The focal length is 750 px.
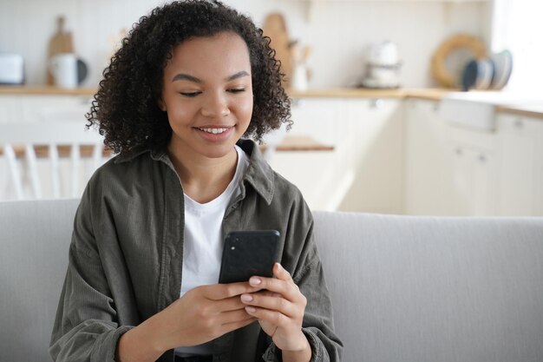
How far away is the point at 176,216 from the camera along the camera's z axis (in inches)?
49.1

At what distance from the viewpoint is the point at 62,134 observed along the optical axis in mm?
2432

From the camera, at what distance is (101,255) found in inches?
48.0

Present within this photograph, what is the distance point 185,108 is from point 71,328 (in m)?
0.40

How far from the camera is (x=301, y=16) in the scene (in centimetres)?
541

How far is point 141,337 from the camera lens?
3.67ft

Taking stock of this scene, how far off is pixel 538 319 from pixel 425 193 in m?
3.33

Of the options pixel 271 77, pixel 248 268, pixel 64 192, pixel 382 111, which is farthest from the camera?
pixel 382 111

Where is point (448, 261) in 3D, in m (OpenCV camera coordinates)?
(0.35, 0.16, 1.51)

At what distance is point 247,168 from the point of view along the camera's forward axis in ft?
4.30

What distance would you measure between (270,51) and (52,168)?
1362 millimetres

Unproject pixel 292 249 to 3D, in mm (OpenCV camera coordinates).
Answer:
(36, 116, 1278)

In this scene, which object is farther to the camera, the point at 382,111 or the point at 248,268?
the point at 382,111

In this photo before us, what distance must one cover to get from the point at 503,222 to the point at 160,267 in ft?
2.45

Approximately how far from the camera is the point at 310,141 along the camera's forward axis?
2965 mm

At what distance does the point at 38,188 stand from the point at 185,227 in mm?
1420

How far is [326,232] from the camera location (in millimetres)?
1509

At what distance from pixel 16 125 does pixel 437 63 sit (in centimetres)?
373

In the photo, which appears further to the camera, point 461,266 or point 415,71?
point 415,71

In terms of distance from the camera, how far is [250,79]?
48.4 inches

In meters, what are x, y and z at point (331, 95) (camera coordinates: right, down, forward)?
(0.40, -0.56, 4.95)

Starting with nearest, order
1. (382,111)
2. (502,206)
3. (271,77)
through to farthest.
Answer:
(271,77) < (502,206) < (382,111)

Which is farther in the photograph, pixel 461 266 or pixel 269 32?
pixel 269 32
